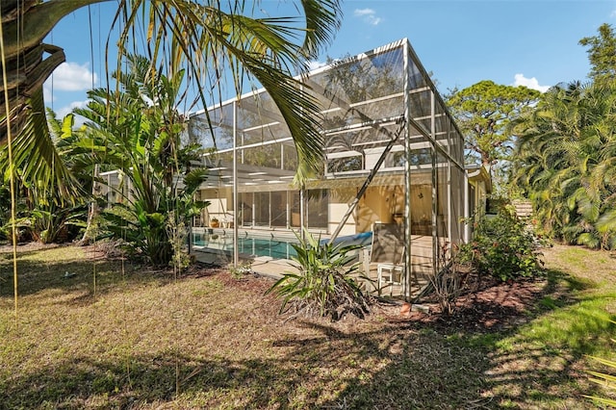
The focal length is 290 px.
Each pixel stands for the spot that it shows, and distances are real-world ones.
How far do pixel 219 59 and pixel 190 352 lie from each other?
3572mm

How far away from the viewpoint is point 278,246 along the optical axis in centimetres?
1206

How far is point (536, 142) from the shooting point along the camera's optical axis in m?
15.1

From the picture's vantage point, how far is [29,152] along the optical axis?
239cm

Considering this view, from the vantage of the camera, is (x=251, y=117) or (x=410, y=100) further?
(x=251, y=117)

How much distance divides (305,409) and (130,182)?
336 inches

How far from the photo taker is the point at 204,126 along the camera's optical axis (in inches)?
364

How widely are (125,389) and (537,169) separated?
19.3 metres

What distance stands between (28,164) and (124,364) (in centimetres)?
252

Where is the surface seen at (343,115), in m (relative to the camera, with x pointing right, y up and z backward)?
(0.82, 2.10, -6.82)

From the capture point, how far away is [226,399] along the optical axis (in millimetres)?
2961

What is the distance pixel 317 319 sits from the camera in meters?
4.90

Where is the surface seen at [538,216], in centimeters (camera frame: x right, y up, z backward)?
(1163, -56, -1477)

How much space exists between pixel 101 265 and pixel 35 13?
9.45 metres

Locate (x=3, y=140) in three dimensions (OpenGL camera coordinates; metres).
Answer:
(-1.58, 0.34, -1.52)

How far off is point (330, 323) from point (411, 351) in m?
1.33

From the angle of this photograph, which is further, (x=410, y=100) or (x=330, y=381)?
(x=410, y=100)

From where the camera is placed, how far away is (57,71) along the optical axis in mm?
1774

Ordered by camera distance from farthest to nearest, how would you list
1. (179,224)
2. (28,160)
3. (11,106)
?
(179,224)
(28,160)
(11,106)

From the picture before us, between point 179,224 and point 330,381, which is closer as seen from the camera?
point 330,381

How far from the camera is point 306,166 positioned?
5395 millimetres

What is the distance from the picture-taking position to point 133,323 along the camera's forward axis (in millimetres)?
4766

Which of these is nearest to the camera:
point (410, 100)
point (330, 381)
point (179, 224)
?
point (330, 381)
